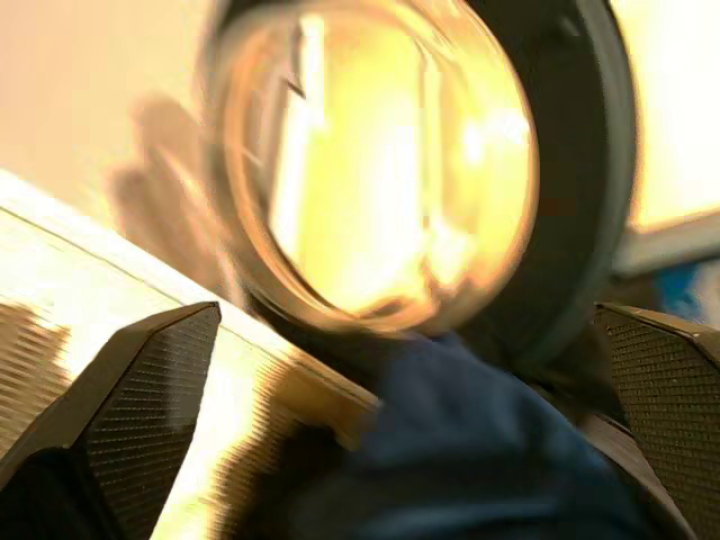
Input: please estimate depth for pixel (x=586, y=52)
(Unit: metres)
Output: 0.232 meters
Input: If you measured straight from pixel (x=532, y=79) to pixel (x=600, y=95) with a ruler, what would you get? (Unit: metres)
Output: 0.038 meters
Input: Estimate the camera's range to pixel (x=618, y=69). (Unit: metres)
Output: 0.231 meters
